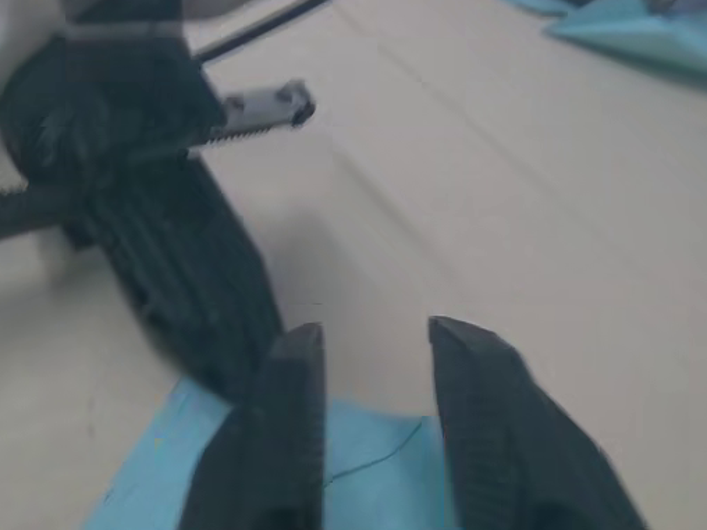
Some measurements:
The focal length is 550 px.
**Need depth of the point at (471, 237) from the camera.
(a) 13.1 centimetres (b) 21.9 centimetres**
(b)

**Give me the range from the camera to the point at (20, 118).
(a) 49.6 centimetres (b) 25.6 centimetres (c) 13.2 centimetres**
(c)

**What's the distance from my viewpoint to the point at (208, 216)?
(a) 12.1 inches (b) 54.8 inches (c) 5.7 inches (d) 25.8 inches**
(c)

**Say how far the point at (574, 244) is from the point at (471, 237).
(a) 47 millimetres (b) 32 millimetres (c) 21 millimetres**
(a)

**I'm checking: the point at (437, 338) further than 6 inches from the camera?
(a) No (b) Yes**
(a)

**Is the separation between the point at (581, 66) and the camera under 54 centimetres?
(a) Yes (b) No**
(a)

